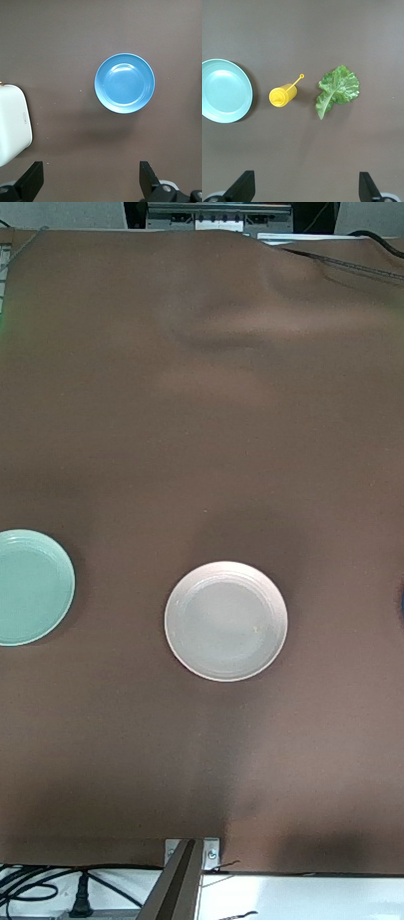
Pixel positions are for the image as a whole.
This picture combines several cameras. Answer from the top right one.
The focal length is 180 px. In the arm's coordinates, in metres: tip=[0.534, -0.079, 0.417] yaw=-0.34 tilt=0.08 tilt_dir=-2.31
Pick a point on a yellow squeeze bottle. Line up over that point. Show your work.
Yellow squeeze bottle: at (282, 95)
Where the gripper would land: (319, 105)
Offset right in the image ≈ -0.082 m
Offset up in the image ≈ 0.046 m
Image right, in the arm's axes = (cos(yaw), sin(yaw)) = (cos(-0.34), sin(-0.34)) = (0.943, -0.333)
Image up, in the arm's axes = (-sin(yaw), cos(yaw)) = (0.333, 0.943)
Move = offset right × image right + offset up × image up = -0.082 × (0.943, -0.333) + 0.046 × (0.333, 0.943) = (-0.062, 0.071) m
Goal = tip + move = (0.534, -0.079) + (-0.062, 0.071) = (0.472, -0.008) m
Length of the move = √((-0.062)² + 0.071²) = 0.094 m
Lined up to begin with (within 0.02 m)? 0.094 ≥ 0.02, so no
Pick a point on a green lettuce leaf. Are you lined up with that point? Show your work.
Green lettuce leaf: at (336, 88)
Where the gripper would land: (319, 105)
Offset right in the image ≈ 0.053 m
Offset up in the image ≈ 0.052 m
Image right, in the arm's axes = (cos(yaw), sin(yaw)) = (cos(-0.34), sin(-0.34)) = (0.943, -0.333)
Image up, in the arm's axes = (-sin(yaw), cos(yaw)) = (0.333, 0.943)
Move = offset right × image right + offset up × image up = 0.053 × (0.943, -0.333) + 0.052 × (0.333, 0.943) = (0.067, 0.031) m
Goal = tip + move = (0.534, -0.079) + (0.067, 0.031) = (0.601, -0.048) m
Length of the move = √(0.067² + 0.031²) = 0.074 m
Lined up (within 0.02 m)? 0.074 ≥ 0.02, so no
